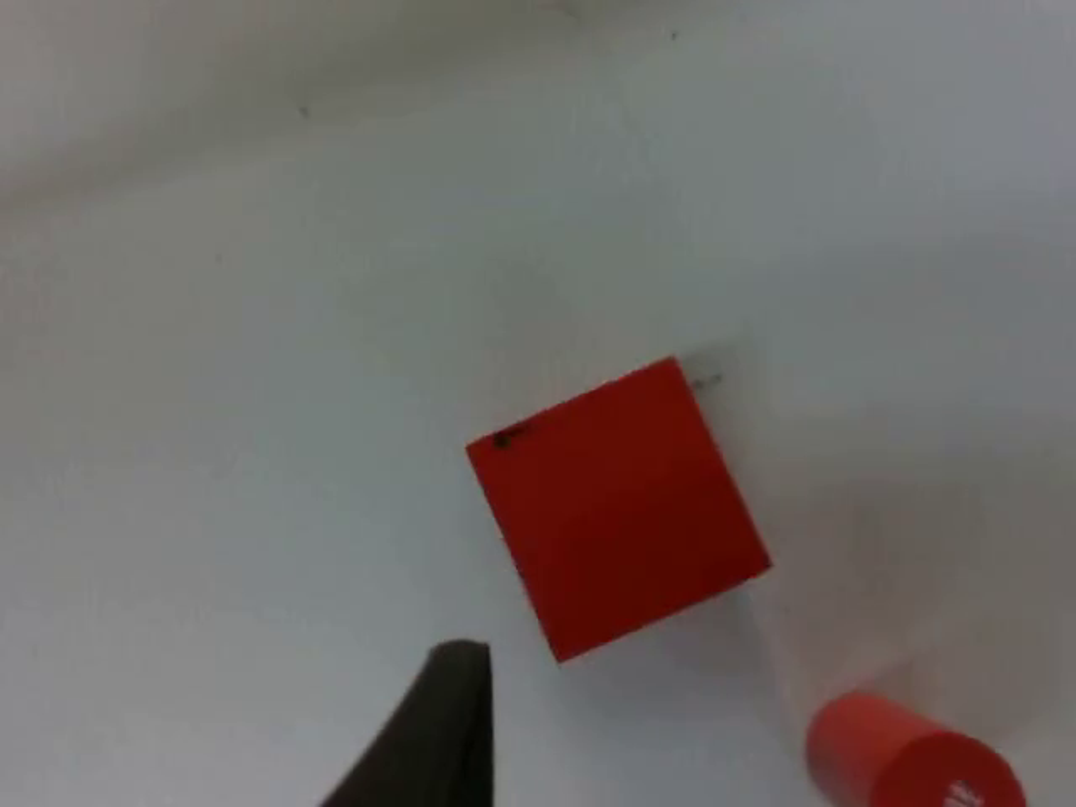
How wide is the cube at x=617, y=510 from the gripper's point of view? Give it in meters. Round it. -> approximately 0.05 m
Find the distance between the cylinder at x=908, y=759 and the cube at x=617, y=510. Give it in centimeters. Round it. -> approximately 7 cm
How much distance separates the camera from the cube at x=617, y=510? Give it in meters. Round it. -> approximately 0.21 m
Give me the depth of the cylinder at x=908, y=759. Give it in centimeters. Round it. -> approximately 20 cm
